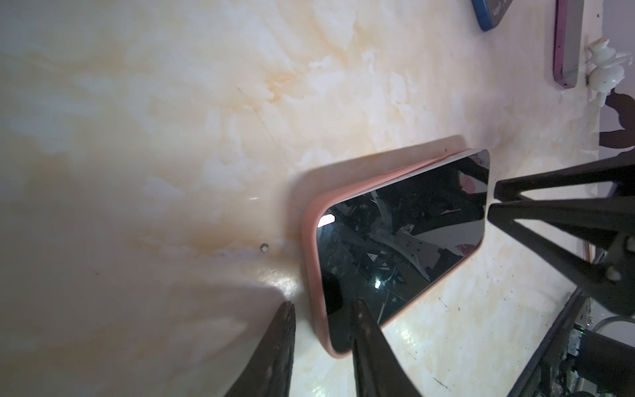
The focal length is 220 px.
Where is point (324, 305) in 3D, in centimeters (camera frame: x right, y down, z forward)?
(0.2, 4.8, 9.7)

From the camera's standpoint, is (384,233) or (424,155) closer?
(384,233)

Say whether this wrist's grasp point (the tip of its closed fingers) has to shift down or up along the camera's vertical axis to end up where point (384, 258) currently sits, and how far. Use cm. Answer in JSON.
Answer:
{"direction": "up", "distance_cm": 1.8}

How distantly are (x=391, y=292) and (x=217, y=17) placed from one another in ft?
0.45

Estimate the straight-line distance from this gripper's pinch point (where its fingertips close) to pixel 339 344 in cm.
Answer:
2.0

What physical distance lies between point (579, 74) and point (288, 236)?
512mm

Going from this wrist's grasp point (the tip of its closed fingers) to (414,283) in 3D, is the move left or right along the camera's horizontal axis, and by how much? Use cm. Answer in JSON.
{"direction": "right", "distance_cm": 5.5}

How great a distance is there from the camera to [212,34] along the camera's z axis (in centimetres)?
7.8

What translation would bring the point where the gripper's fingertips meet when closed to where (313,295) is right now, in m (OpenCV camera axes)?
(-0.003, -0.007, 0.004)

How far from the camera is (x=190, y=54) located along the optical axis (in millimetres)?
75

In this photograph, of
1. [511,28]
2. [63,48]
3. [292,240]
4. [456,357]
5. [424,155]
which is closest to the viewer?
[63,48]

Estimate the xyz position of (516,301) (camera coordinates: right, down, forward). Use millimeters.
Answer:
(212, 114, 239)

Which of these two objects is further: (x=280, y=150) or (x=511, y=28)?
(x=511, y=28)

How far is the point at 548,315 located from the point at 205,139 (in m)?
0.45

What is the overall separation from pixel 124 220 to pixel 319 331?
0.278 feet

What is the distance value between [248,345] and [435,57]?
0.18 metres

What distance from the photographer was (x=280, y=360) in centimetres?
7.0

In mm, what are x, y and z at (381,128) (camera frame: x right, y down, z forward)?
(33, -31, 123)

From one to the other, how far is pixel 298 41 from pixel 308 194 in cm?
6.2

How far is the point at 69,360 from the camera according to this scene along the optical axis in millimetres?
63

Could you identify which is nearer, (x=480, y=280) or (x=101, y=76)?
(x=101, y=76)

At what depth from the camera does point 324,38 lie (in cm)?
10.2

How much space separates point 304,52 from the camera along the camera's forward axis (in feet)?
0.32

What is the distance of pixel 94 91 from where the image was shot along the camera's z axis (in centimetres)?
6.3

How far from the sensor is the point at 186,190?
0.08 metres

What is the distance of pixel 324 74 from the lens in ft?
0.34

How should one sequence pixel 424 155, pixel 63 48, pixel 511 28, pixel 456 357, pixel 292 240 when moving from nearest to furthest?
pixel 63 48, pixel 292 240, pixel 424 155, pixel 456 357, pixel 511 28
